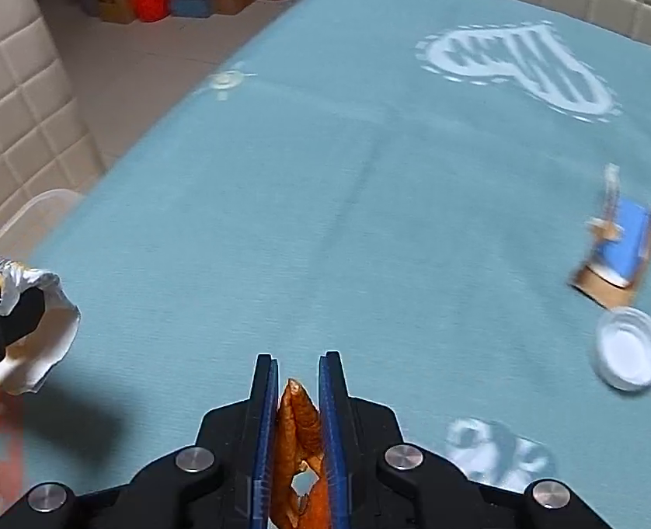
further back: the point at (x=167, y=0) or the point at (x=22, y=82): point at (x=167, y=0)
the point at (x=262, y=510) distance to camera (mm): 72
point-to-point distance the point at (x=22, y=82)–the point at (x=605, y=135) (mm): 610
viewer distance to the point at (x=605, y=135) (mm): 286
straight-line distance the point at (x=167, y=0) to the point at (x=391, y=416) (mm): 2409
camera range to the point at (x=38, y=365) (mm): 137
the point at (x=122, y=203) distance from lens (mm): 265
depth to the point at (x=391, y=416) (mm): 96
